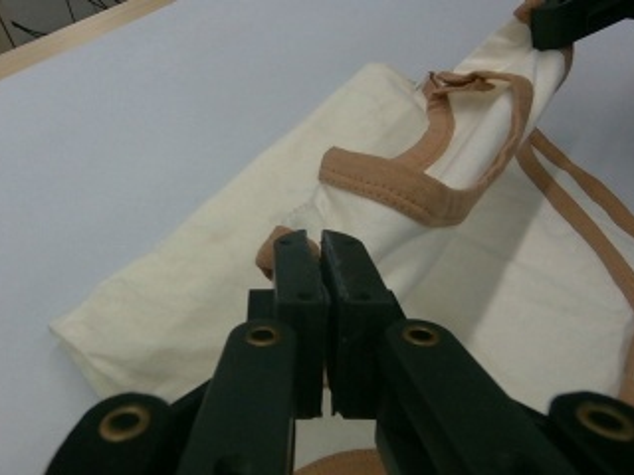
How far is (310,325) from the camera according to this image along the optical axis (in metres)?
0.079

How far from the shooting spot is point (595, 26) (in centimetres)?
21.1

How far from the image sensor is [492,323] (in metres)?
0.203

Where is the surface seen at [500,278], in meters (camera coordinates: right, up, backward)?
(0.090, -0.020, -0.220)

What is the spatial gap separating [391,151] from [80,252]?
195mm

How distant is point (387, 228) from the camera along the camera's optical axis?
5.57 inches

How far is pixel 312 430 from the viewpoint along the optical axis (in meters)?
0.169

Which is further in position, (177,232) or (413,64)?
(413,64)

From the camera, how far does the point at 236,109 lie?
1.030 feet

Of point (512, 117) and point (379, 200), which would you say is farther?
point (512, 117)

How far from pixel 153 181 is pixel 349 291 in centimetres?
21.4

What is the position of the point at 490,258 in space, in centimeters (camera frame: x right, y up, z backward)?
(8.8, -1.1, -22.8)

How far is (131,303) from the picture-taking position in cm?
20.3

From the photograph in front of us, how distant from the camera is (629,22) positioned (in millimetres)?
411

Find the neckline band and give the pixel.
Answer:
[415,187]

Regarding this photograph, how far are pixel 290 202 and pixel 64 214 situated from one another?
0.437 feet

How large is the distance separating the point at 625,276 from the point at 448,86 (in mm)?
126

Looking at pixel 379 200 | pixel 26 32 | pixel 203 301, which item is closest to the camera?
pixel 379 200
